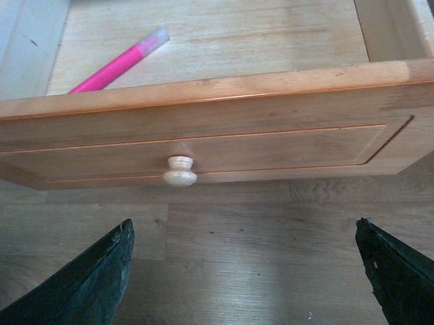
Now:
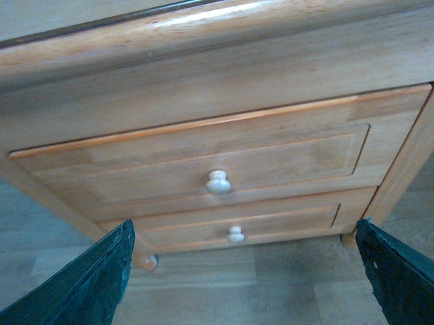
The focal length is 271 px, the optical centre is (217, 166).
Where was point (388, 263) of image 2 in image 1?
on the gripper
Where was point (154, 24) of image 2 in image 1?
out of view
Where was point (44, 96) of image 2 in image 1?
out of view
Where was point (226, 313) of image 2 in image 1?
hidden
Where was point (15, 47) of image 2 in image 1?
out of view
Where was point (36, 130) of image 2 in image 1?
out of view
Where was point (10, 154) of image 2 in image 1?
out of view
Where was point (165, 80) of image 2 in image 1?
out of view
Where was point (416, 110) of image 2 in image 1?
out of view
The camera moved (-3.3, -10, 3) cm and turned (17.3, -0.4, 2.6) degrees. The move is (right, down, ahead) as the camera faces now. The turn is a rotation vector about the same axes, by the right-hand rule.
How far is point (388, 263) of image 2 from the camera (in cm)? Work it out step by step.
In image 1: it moves with the camera, so can't triangulate
Estimated depth ≈ 8.1 cm
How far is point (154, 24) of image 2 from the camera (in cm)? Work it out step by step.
In image 1: out of view, so can't triangulate
Estimated depth ≈ 15.4 cm
